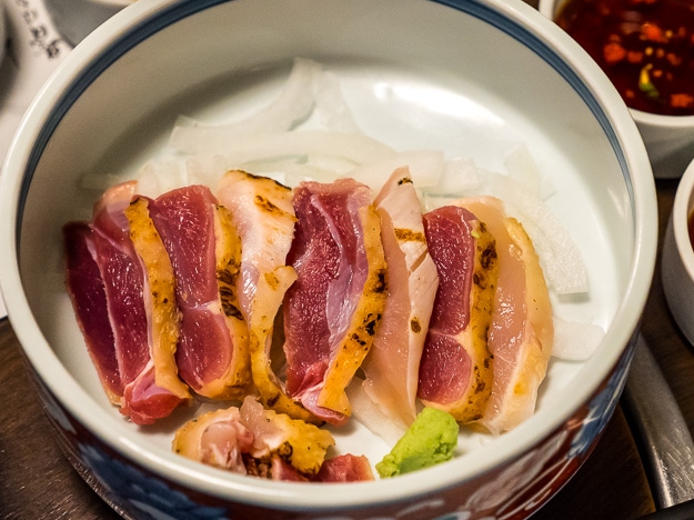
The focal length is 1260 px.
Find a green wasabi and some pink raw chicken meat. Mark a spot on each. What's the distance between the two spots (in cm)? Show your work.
Green wasabi: pixel (422, 443), depth ≈ 25.1 cm
Pink raw chicken meat: pixel (401, 302), depth ≈ 26.9 cm
Offset across the image ≈ 2.8 cm
Depth offset = 26.9 - 25.1 = 1.8 cm
Total distance = sqrt(offset across the image^2 + depth offset^2) = sqrt(2.8^2 + 1.8^2) = 3.3 cm
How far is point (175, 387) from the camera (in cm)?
26.0
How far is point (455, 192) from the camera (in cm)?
30.4
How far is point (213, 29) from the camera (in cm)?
30.2
